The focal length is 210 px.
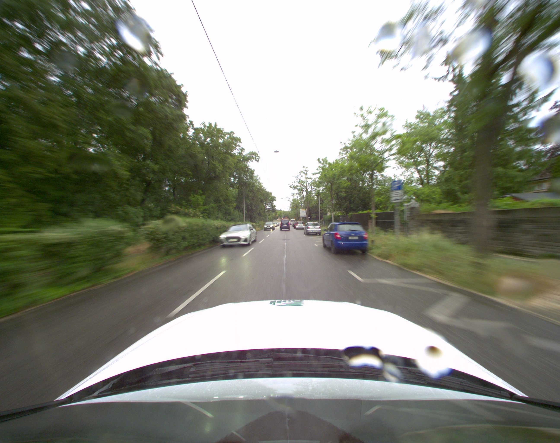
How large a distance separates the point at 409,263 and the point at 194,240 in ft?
33.6

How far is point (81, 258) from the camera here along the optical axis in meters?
5.18

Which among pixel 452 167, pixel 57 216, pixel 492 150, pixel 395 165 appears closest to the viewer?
pixel 492 150

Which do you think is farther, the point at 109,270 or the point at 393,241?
the point at 393,241

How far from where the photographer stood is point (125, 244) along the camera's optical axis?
6478 mm

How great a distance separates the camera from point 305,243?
14175 millimetres

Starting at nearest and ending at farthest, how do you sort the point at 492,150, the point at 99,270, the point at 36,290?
1. the point at 36,290
2. the point at 492,150
3. the point at 99,270

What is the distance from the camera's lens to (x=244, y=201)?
172ft

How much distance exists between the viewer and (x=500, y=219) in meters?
8.01

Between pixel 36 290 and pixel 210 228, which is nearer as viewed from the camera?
pixel 36 290

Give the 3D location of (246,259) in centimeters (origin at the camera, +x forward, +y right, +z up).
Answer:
(842, -151, -157)

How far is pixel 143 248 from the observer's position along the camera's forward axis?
8644 millimetres

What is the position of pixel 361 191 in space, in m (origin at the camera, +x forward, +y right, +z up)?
(29.93, 11.12, 3.99)

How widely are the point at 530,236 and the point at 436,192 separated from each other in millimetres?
12580

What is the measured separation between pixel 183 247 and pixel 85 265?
5143mm

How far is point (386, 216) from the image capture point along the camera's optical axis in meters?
17.9

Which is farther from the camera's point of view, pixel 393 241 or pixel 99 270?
pixel 393 241

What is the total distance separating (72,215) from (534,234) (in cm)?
2452

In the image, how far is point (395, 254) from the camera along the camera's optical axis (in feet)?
25.5

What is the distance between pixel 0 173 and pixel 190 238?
770 cm

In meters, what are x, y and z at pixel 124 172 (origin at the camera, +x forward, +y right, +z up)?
(12.93, -9.84, 2.93)

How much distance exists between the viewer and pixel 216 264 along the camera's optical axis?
7.68 m

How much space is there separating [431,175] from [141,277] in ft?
100
